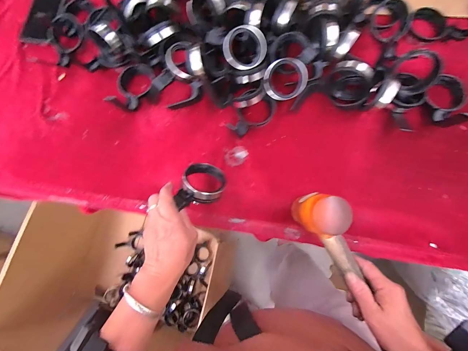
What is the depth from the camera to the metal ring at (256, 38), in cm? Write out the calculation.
Opposite edges: (244, 24), (244, 70)
Real span across the view ≈ 8.2 cm
Apparent span = 70 - 24 = 46 px
Focal length ≈ 220 px
Depth = focal length · real span / apparent span = 220 · 8.2 / 46 = 39.2 cm
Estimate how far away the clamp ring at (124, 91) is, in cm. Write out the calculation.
Opposite edges: (146, 64), (120, 108)
Real span across the view ≈ 10.1 cm
Apparent span = √((146 - 120)² + (108 - 64)²) = 51 px
Depth = focal length · real span / apparent span = 220 · 10.1 / 51 = 43.6 cm
